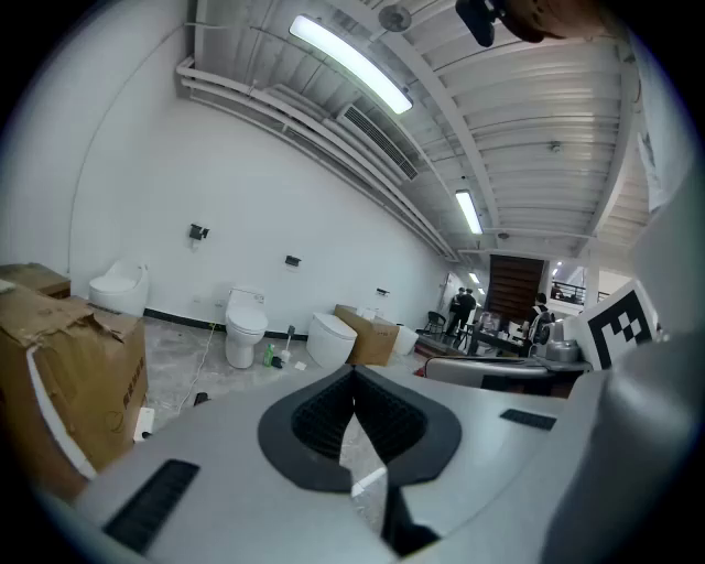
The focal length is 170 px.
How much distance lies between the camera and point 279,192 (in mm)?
1800

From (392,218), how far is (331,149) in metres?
1.73

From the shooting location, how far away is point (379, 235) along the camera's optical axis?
2889mm

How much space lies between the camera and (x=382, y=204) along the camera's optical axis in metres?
2.69

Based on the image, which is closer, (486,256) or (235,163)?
(235,163)

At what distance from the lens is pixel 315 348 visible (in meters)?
1.89

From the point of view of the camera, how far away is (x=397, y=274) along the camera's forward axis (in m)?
3.36

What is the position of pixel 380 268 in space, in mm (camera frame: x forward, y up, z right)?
(3032, 286, 547)

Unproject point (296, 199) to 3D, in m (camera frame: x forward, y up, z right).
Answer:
(1.951, 1.074, -0.689)

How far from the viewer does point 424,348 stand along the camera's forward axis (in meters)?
3.52

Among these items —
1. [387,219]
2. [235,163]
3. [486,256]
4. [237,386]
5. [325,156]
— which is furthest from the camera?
[486,256]

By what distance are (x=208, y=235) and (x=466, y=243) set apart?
4.88 metres

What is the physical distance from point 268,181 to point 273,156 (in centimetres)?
33.6

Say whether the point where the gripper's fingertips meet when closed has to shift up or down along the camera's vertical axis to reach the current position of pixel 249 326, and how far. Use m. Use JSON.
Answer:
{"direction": "down", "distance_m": 0.279}

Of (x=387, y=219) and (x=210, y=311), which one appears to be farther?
(x=387, y=219)

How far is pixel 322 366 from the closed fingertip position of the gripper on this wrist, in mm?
1913

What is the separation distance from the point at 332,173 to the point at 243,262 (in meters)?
1.72

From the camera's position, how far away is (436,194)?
249.7 centimetres

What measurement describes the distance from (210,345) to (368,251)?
252.6 centimetres

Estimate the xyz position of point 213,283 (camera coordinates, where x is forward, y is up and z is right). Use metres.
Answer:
(1.550, 0.001, -1.527)

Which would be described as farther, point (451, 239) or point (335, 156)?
point (451, 239)

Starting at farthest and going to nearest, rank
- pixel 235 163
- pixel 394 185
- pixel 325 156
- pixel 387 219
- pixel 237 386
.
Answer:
pixel 387 219, pixel 394 185, pixel 325 156, pixel 235 163, pixel 237 386

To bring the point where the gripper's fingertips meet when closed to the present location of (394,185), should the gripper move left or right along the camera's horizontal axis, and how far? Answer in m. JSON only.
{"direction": "right", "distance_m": 0.645}

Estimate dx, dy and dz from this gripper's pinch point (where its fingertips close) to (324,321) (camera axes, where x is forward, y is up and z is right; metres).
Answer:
(1.847, -0.395, -0.324)

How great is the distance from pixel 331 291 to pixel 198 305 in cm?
172.8

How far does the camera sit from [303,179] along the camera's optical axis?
193.6 cm

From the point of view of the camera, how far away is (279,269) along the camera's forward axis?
1.99 meters
